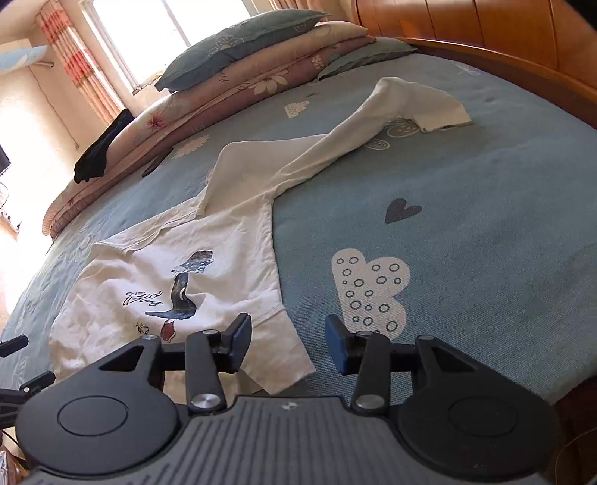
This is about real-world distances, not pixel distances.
The spot at column 487, row 270 to the spot at column 199, row 213, how far?

About 16.5 in

Depth reading at the spot at column 237, row 129?

About 29.9 in

How far off is the spot at column 327, row 294 from whoever took this picture?

About 10.0 in

Hey, which is nearer the camera, the spot at column 487, row 270 or the spot at column 484, row 165?

The spot at column 487, row 270

Estimate the true distance between the spot at column 327, row 294 and the spot at column 426, row 241.

About 4.2 in

I need to know which of the spot at column 355, row 32 and the spot at column 199, row 213 is farther from the camera.

The spot at column 355, row 32

Estimate the camera's range to the spot at column 426, row 241.

About 9.5 in

